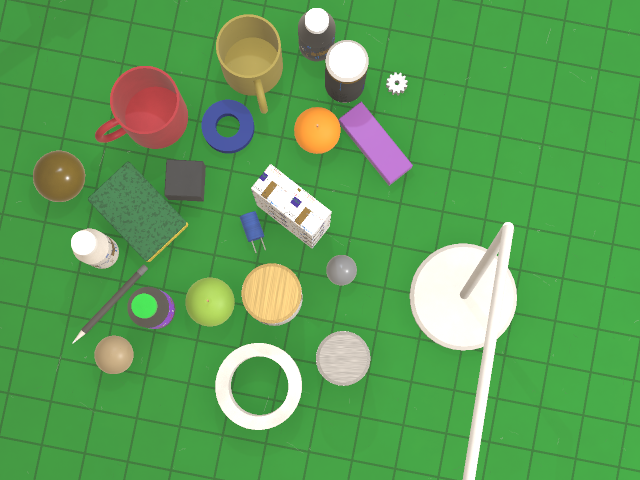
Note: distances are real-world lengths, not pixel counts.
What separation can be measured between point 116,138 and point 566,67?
60.4 cm

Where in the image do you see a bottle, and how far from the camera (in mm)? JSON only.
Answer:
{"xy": [151, 308], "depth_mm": 1532}

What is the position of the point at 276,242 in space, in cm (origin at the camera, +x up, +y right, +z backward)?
(-0.3, -5.7, -166.1)

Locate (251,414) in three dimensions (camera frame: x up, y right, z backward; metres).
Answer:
(-0.224, -0.088, -1.620)

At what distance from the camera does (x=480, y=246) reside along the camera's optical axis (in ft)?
5.410

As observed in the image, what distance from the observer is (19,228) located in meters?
1.661

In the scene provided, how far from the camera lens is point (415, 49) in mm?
1687

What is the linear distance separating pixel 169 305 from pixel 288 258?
17.6cm

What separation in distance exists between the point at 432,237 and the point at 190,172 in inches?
12.92

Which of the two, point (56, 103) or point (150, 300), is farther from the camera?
point (56, 103)

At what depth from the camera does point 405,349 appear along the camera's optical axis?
164.9 centimetres

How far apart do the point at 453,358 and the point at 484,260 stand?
0.753ft

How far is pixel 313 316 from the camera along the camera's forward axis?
1.652 meters

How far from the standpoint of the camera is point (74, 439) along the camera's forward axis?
1.636 m

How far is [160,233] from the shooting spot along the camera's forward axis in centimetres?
163.4

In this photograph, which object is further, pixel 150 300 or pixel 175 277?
pixel 175 277

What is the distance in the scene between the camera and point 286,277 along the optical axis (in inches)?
60.90

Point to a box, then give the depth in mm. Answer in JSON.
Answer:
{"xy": [291, 206], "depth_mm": 1492}
